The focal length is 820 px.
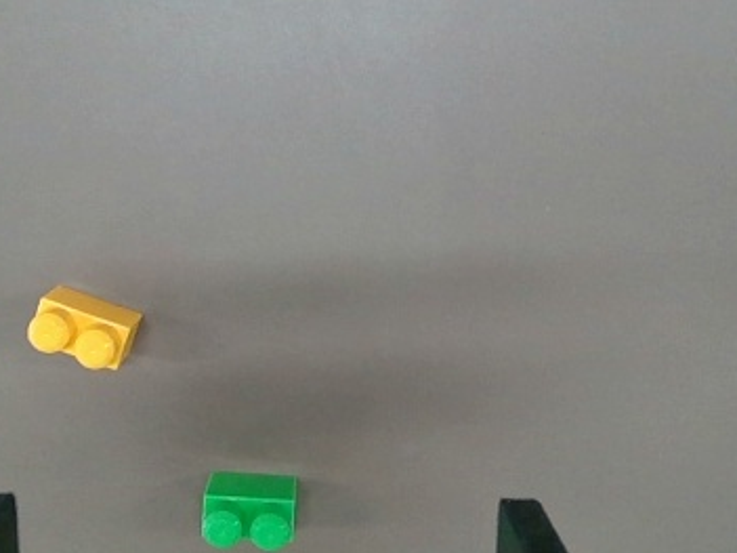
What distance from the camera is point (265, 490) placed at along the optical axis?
0.575 meters

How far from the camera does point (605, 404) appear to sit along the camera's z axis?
0.603m

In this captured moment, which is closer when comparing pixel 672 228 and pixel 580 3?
pixel 580 3

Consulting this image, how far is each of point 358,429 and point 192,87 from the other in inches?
10.53

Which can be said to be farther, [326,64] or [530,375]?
[530,375]

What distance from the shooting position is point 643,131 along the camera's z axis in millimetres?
561

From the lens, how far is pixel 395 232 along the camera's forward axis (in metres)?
0.564

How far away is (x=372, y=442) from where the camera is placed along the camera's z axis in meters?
0.597

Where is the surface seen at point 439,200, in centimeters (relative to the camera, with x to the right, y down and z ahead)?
(4.8, -5.3, 56.2)

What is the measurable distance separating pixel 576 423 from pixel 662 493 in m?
0.085

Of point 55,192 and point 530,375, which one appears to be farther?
point 530,375

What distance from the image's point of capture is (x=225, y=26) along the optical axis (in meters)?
0.526

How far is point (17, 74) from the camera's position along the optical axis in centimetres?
52.3

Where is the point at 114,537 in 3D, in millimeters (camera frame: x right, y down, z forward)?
(-187, 190, 600)

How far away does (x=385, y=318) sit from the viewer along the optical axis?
577 mm

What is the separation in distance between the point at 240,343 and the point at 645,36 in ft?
1.139

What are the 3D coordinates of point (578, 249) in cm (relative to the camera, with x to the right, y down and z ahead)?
(14.5, -2.0, 57.6)

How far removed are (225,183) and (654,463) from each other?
0.368m

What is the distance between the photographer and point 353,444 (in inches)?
23.48

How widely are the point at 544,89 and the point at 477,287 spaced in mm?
143
